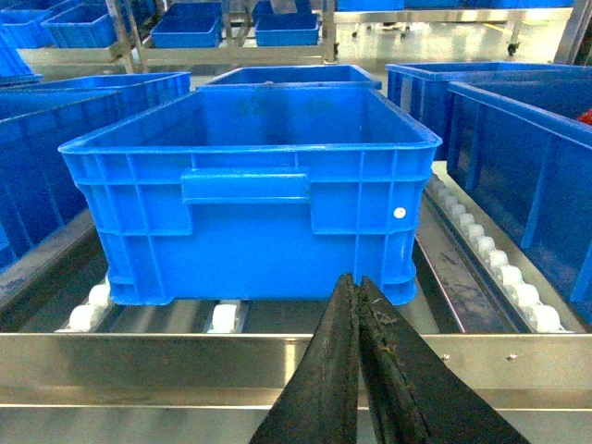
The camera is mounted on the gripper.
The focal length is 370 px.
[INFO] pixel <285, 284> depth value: 13.5 in
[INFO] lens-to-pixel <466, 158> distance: 24.7 in
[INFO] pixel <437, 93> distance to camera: 27.7 in
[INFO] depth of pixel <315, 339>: 3.0 in
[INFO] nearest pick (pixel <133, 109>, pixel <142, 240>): pixel <142, 240>
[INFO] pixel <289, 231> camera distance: 12.5 in
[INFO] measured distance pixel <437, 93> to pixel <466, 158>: 6.3 in
